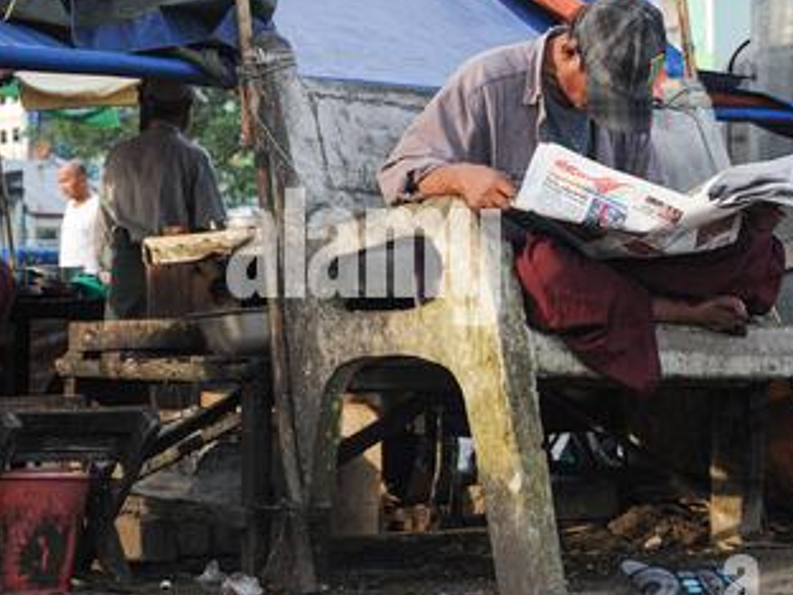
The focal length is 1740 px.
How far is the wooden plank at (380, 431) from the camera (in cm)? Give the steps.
Edge pixels: (336, 456), (423, 401)
True span ~ 38.1 cm
Span in pixels = sqrt((423 - 336)**2 + (456 - 401)**2) = 103 px
Distance = focal length * true span / span in pixels = 1740 * 38.1 / 103 = 643.6 cm
